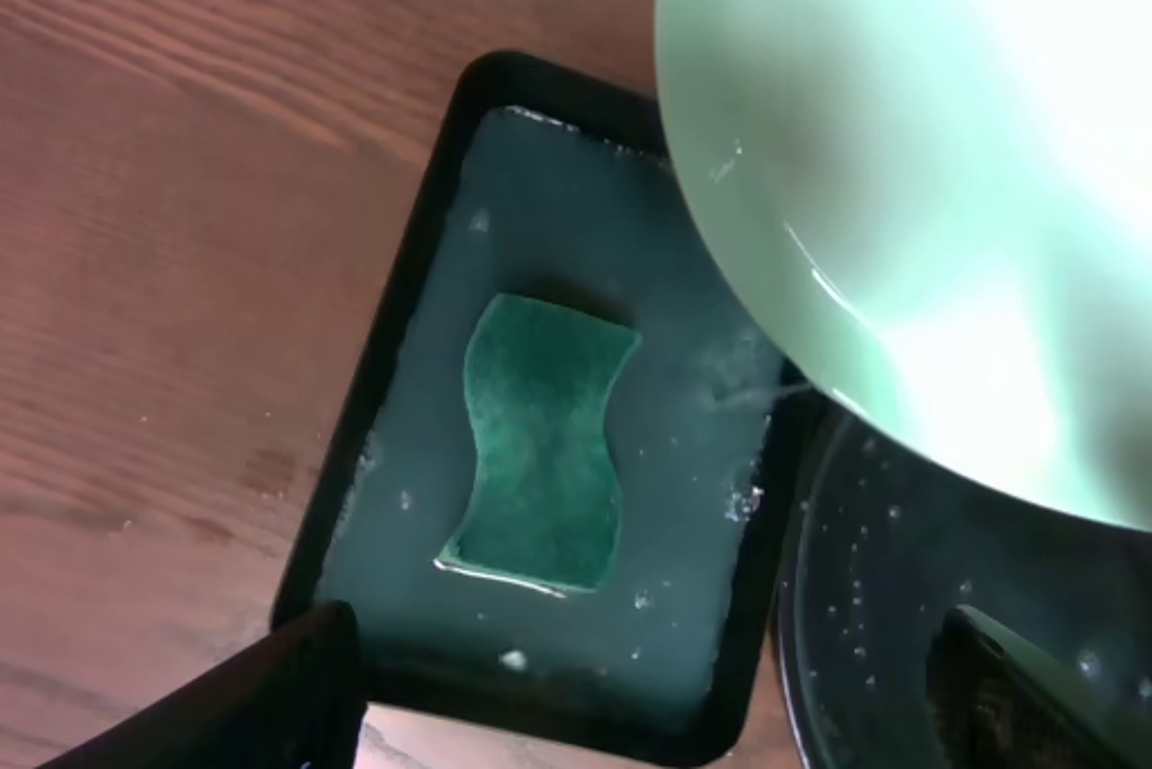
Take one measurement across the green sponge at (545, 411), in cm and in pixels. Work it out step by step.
Actual size ~ 11.5 cm
Edge pixels: (523, 585), (559, 305)
Apparent size = sqrt((559 - 523)**2 + (585 - 305)**2) = 282 px
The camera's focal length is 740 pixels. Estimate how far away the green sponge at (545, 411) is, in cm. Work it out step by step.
Distance = focal length * actual size / apparent size = 740 * 11.5 / 282 = 30.2 cm
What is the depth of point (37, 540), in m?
0.285
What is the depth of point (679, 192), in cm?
35.8
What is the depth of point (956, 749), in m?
0.090
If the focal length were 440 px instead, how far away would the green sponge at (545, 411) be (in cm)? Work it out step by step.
Distance = focal length * actual size / apparent size = 440 * 11.5 / 282 = 17.9 cm
